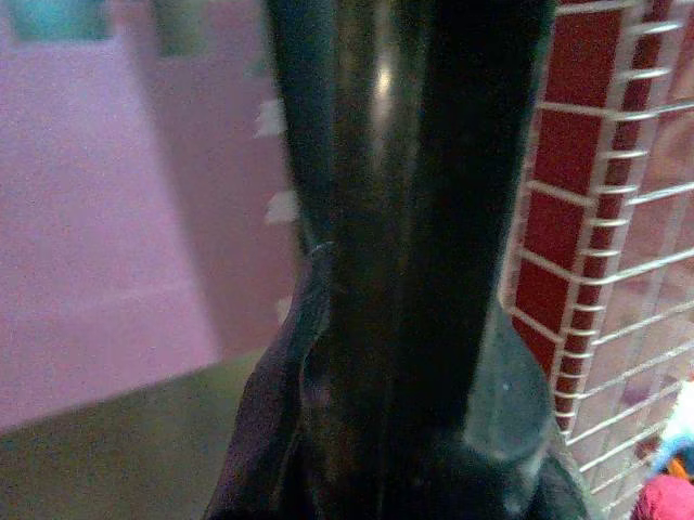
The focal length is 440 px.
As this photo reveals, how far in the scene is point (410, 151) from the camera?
5.1cm

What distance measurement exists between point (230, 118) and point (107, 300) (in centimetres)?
24.4

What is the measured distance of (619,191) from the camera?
0.26m

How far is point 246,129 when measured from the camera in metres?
0.49

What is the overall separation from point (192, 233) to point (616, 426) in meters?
0.47

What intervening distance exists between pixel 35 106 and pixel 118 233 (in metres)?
0.14

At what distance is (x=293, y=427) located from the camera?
6.1 centimetres

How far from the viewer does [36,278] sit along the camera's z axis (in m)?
0.45

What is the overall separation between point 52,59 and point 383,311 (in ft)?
1.55

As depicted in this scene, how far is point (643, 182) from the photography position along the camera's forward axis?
0.854ft

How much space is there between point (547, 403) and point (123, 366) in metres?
0.57

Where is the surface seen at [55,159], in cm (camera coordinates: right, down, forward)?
(-28.2, -9.4, 42.2)

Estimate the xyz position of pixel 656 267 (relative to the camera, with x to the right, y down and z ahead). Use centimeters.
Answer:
(21.7, 0.7, 30.9)

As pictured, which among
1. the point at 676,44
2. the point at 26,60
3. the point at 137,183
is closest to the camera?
the point at 676,44

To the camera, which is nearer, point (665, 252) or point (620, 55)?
point (620, 55)

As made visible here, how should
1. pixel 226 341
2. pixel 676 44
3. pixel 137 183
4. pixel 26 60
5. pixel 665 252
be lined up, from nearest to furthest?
pixel 676 44 → pixel 665 252 → pixel 26 60 → pixel 137 183 → pixel 226 341

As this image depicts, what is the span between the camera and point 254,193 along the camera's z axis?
522 millimetres

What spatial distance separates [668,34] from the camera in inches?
8.60

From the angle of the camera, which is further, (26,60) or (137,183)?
(137,183)

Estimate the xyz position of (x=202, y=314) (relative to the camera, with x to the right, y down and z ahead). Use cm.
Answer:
(-18.4, 7.1, 54.9)

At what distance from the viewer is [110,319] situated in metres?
0.50

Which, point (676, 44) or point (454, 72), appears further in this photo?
point (676, 44)
